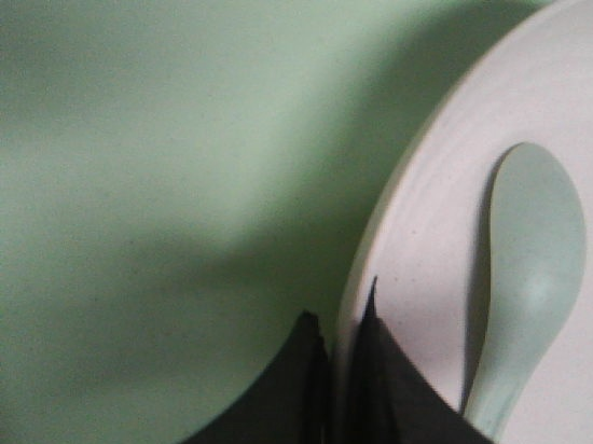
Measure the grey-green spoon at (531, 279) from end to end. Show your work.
Actual size ~ 8.4 cm
Edges: (517, 398), (547, 151)
Size in pixels = sqrt((547 - 517)**2 + (398 - 151)**2) = 249 px
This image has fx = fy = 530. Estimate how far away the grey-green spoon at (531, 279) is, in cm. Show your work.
Distance = focal length * actual size / size in pixels = 530 * 8.4 / 249 = 17.9 cm
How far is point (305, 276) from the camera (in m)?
0.15
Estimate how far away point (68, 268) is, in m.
0.12
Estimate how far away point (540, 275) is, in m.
0.18
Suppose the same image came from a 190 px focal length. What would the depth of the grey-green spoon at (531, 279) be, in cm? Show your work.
Distance = focal length * actual size / size in pixels = 190 * 8.4 / 249 = 6.4 cm
